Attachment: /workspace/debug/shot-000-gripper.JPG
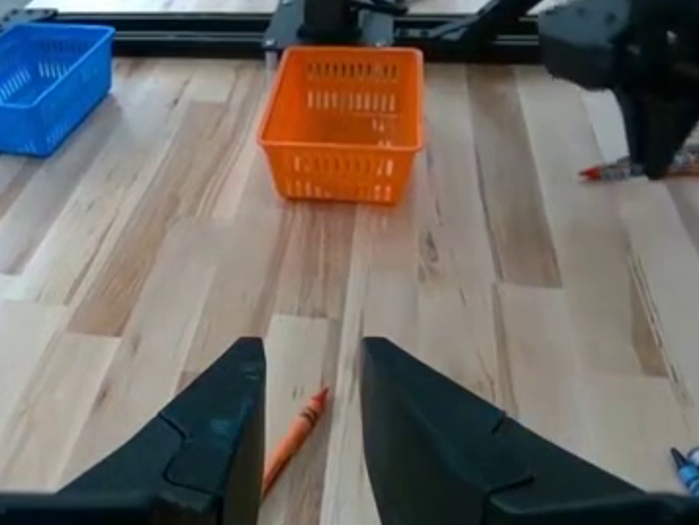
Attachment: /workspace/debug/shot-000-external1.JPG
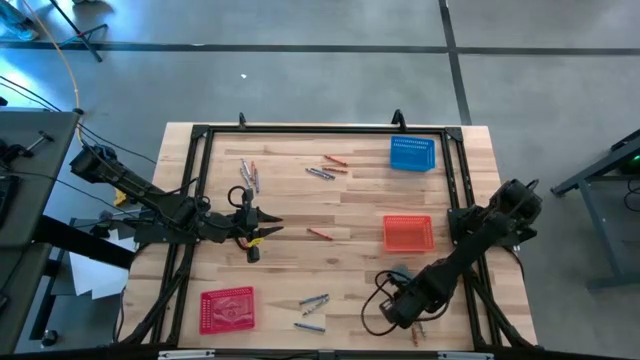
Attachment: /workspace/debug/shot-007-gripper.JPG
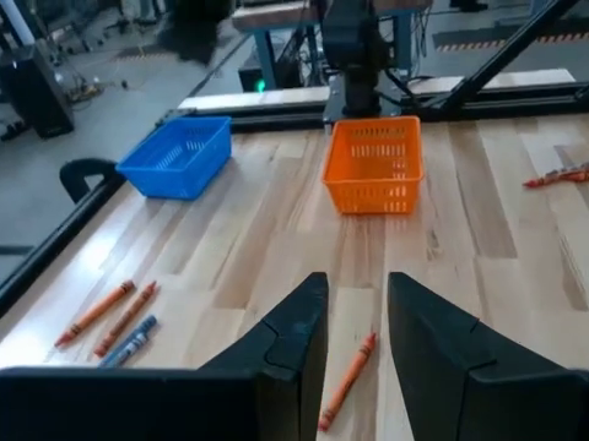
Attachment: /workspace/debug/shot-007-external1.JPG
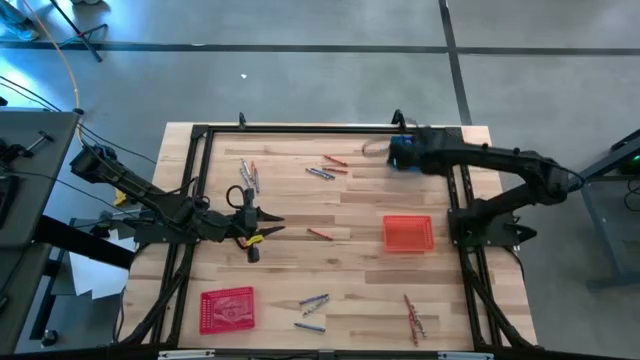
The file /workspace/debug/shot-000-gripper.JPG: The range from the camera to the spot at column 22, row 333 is 14.6 in.
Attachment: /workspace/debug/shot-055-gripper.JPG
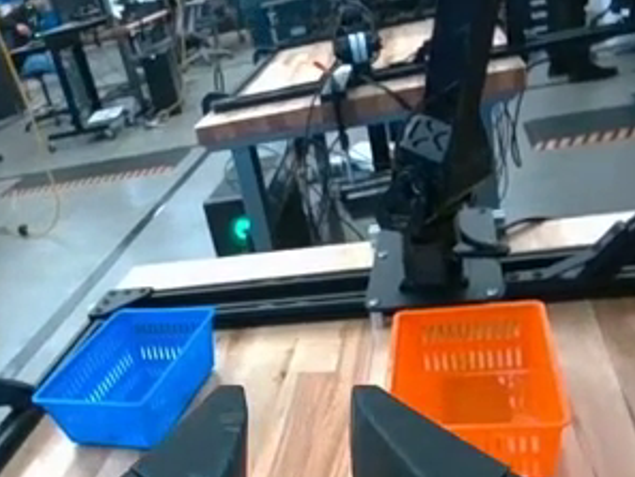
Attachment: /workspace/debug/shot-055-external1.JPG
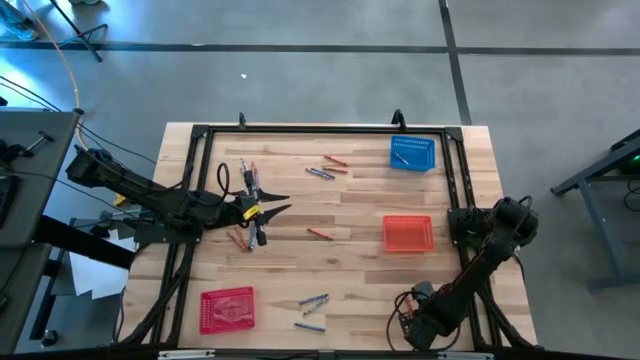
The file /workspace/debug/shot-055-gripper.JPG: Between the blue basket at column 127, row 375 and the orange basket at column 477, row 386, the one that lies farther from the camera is the blue basket.
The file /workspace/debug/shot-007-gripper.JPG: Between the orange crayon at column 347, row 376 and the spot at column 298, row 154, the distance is 15.0 in.
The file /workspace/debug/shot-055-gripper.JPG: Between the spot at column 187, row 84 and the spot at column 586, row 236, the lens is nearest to the spot at column 586, row 236.
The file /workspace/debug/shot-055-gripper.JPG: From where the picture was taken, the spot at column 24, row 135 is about 236.1 in away.
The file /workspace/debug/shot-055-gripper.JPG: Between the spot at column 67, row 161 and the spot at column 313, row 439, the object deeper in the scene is the spot at column 67, row 161.
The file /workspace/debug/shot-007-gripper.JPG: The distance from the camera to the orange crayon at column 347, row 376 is 12.3 in.
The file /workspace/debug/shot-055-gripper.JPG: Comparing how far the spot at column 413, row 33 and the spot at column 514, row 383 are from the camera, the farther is the spot at column 413, row 33.
